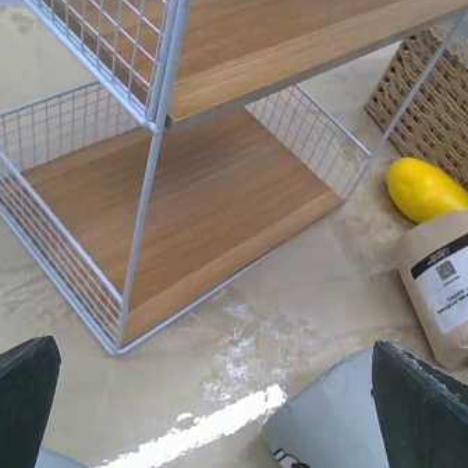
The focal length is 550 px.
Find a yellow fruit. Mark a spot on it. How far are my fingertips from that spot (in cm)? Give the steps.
Where the fingertips would meet: pixel (212, 353), depth: about 14.8 cm
Yellow fruit: pixel (424, 192), depth: about 57.0 cm
Ahead = object depth - fingertip depth = 57.0 - 14.8 = 42.2 cm
Right of the fingertips: about 19.9 cm
Down from the fingertips: about -9.9 cm
Total distance = sqrt(ahead^2 + right^2 + down^2) = sqrt(42.2^2 + 19.9^2 + (-9.9)^2) = 47.7 cm
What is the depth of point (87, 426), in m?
0.392
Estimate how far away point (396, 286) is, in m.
0.549
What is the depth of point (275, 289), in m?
0.505
